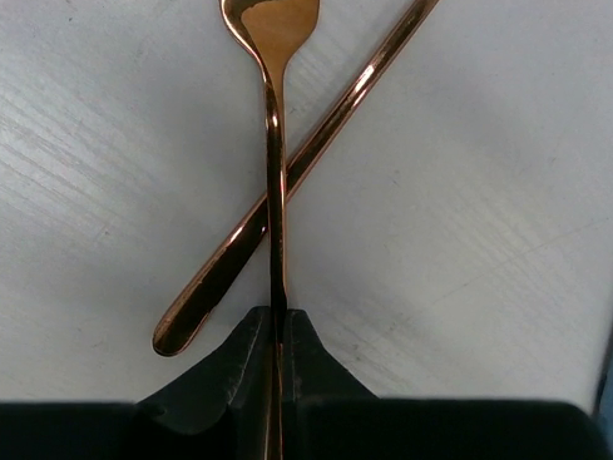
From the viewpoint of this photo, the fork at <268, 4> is 11.6 centimeters away.
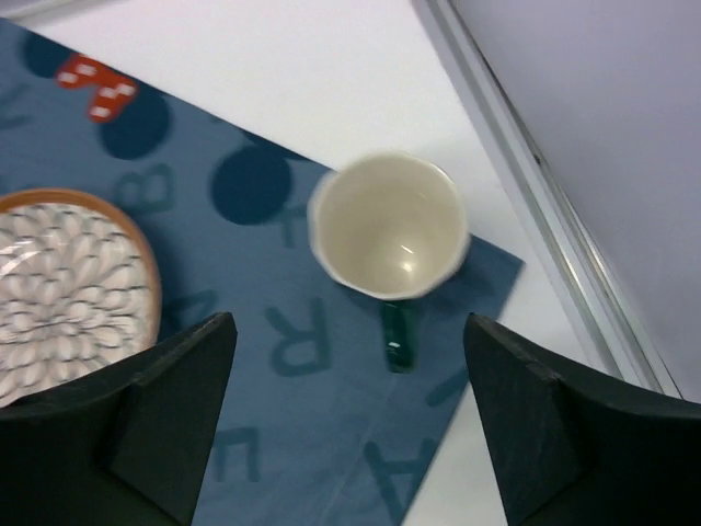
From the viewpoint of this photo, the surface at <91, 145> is 37.9 centimeters away.
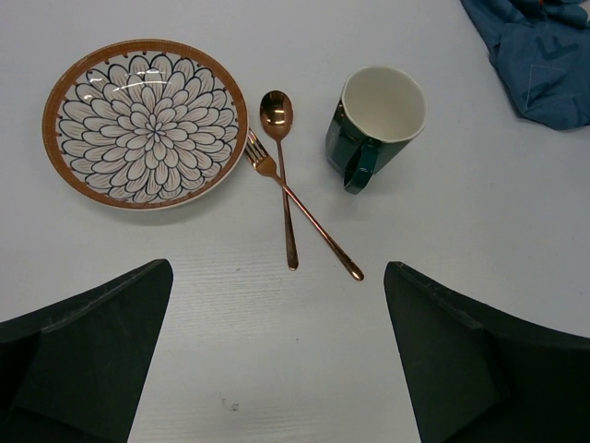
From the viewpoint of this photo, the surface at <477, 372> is 7.6 centimeters away.
